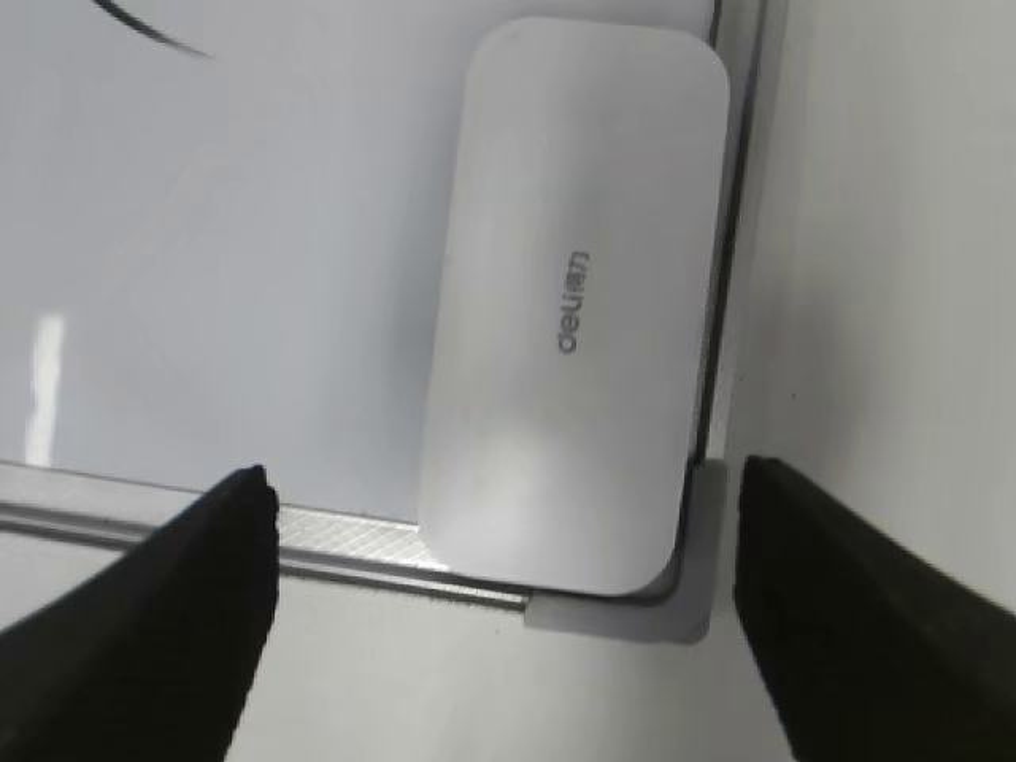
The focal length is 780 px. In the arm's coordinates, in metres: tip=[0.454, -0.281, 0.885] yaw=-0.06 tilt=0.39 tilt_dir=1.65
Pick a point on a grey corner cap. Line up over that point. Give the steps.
Grey corner cap: at (699, 591)
Where the gripper would land: (515, 446)
Error right in the picture ≈ 0.047 m
Error up in the picture ≈ -0.039 m
Picture right, in the arm's axes = (cos(yaw), sin(yaw)) = (cos(-0.06), sin(-0.06)) = (0.998, -0.060)
Picture up, in the arm's axes = (-sin(yaw), cos(yaw)) = (0.060, 0.998)
Move = error right * picture right + error up * picture up = 0.047 * (0.998, -0.060) + (-0.039) * (0.060, 0.998) = (0.045, -0.042) m
Goal = tip + move = (0.454, -0.281) + (0.045, -0.042) = (0.499, -0.323) m
Length of the move = sqrt(0.045^2 + (-0.042)^2) = 0.062 m
Lined up before moving (within 0.02 m)? 0.062 >= 0.02, so no
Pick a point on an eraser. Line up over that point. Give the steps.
Eraser: at (572, 304)
Where the gripper would land: (515, 446)
Error right in the picture ≈ 0.014 m
Error up in the picture ≈ 0.035 m
Picture right, in the arm's axes = (cos(yaw), sin(yaw)) = (cos(-0.06), sin(-0.06)) = (0.998, -0.060)
Picture up, in the arm's axes = (-sin(yaw), cos(yaw)) = (0.060, 0.998)
Move = error right * picture right + error up * picture up = 0.014 * (0.998, -0.060) + 0.035 * (0.060, 0.998) = (0.016, 0.034) m
Goal = tip + move = (0.454, -0.281) + (0.016, 0.034) = (0.470, -0.247) m
Length of the move = sqrt(0.016^2 + 0.034^2) = 0.038 m
Lined up before moving (within 0.02 m)? 0.038 >= 0.02, so no
